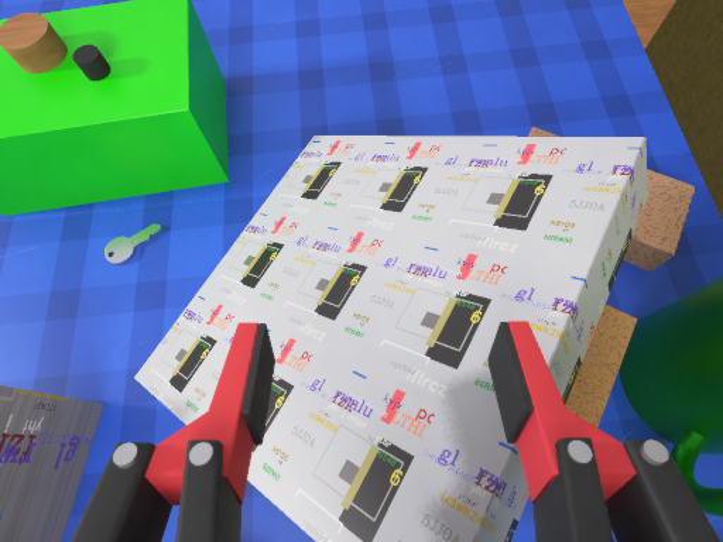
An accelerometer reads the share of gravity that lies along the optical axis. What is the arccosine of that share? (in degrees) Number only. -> 22
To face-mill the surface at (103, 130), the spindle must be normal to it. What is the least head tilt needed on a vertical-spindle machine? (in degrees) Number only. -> 89
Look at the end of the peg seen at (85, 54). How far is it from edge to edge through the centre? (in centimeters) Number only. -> 1.4
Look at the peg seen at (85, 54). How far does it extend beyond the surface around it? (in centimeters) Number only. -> 1.2
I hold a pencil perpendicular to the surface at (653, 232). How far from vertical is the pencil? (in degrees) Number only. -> 0
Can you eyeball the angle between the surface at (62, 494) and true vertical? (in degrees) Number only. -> 0
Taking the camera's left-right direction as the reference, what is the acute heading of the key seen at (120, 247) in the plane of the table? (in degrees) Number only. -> 35
